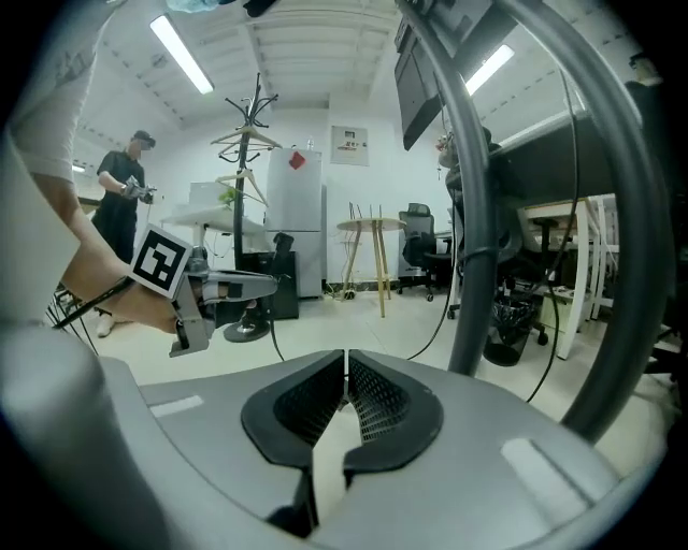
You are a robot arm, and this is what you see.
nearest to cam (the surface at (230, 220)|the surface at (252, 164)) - the surface at (230, 220)
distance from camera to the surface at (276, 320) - 1.10 meters
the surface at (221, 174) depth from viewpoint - 1.80 meters
